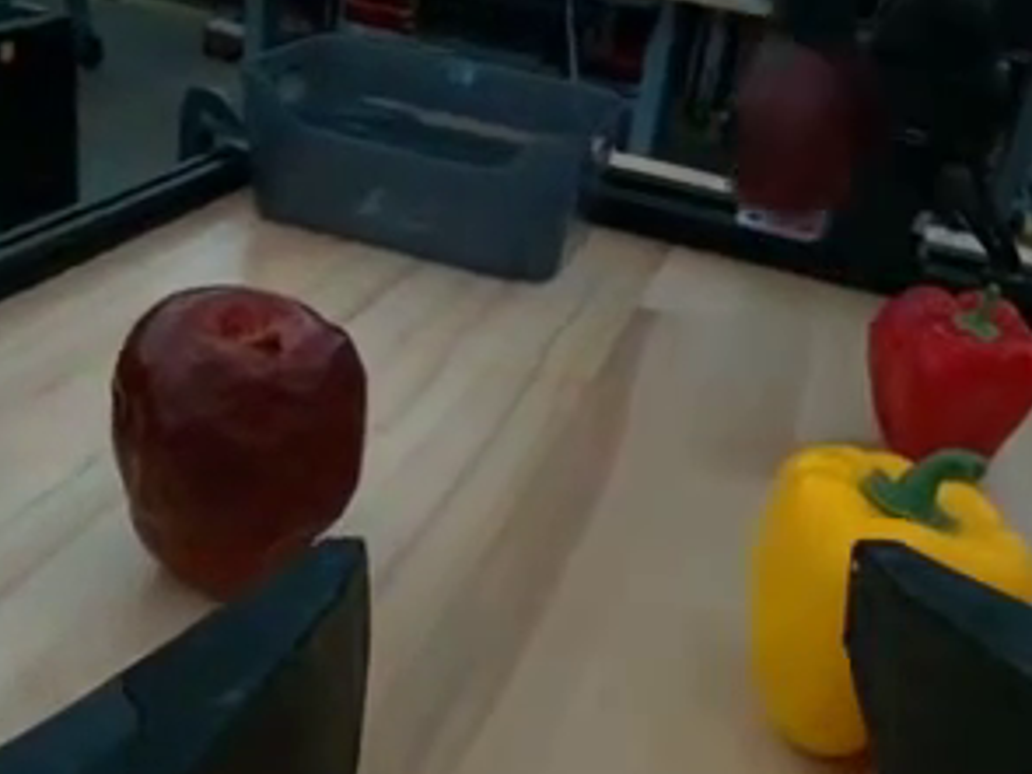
If each object's y is its pixel distance from the top edge of the image, which is farther from zero, the yellow pepper located at x=851, y=495 or the red pepper located at x=960, y=362?
The yellow pepper
Which vertical line of a 3x3 composition grid lies farther from the red pepper located at x=960, y=362: left or right?
Left
To drag a selection box from the center of the red pepper located at x=960, y=362 to the center of the yellow pepper located at x=851, y=495 in top-origin pixel coordinates, would the y displacement be negative or positive?
Positive
